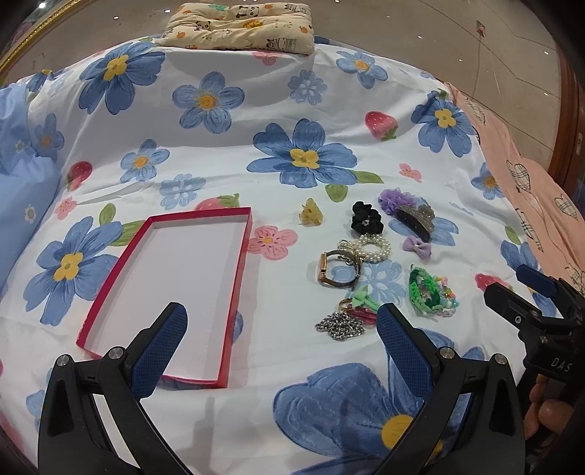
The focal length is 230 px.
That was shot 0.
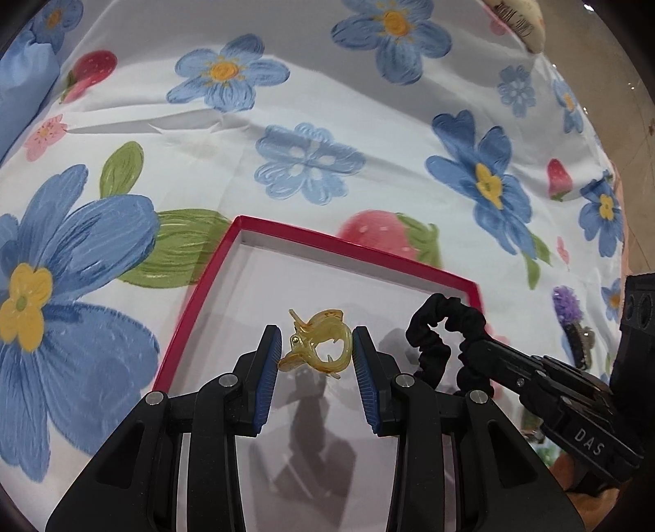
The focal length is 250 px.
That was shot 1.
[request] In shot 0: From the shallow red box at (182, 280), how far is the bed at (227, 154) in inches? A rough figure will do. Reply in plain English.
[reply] roughly 14 inches
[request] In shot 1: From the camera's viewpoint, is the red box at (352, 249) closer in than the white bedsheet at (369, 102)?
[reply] yes
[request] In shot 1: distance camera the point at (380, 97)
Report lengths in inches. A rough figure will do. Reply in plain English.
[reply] I'd say 11 inches.
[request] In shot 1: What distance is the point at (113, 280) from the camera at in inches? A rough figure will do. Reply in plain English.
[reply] Approximately 5 inches.
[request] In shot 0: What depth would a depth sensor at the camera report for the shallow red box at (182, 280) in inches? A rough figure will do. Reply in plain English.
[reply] I'd estimate 12 inches.
